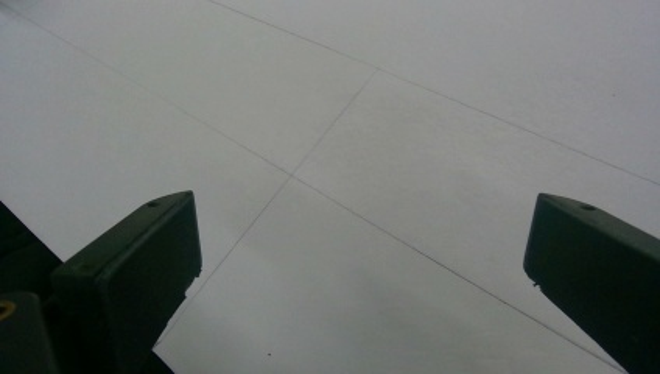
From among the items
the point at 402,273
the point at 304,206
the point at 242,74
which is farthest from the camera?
the point at 242,74

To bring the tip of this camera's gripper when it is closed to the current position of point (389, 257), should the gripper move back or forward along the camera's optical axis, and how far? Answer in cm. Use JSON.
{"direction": "forward", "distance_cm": 5.4}

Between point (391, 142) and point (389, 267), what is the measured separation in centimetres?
7.2

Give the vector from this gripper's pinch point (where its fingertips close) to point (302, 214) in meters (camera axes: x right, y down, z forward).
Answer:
(-0.023, 0.008, 0.070)

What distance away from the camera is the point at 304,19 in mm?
250

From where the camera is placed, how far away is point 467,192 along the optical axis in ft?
0.58

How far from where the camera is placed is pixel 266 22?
253mm

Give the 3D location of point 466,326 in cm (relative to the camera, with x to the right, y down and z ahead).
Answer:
(6.1, 6.2, 14.9)

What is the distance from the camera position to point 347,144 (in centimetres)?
19.8

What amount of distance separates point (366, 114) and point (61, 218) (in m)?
0.19

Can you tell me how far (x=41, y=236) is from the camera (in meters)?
0.19

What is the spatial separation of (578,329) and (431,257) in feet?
0.22

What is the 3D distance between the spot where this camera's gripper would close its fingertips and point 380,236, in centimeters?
6.5

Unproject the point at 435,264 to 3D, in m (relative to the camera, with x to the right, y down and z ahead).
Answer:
(0.051, 0.037, 0.163)

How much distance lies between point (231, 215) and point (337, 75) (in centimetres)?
11.3

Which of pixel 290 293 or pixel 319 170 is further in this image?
pixel 319 170

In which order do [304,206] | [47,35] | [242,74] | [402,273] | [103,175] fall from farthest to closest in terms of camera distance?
[47,35], [242,74], [103,175], [304,206], [402,273]

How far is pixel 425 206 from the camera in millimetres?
176

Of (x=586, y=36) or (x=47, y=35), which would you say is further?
(x=47, y=35)

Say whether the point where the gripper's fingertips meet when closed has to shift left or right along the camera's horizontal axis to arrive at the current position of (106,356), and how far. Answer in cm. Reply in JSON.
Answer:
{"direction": "left", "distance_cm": 4.8}

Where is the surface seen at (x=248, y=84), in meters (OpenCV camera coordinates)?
(-0.055, -0.068, 0.228)

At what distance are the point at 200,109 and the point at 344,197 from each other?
116 millimetres

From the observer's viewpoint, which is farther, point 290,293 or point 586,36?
point 586,36

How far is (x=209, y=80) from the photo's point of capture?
9.21 inches

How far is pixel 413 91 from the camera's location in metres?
0.21

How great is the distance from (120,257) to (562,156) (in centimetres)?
20.3

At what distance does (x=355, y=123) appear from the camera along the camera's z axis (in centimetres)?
20.4
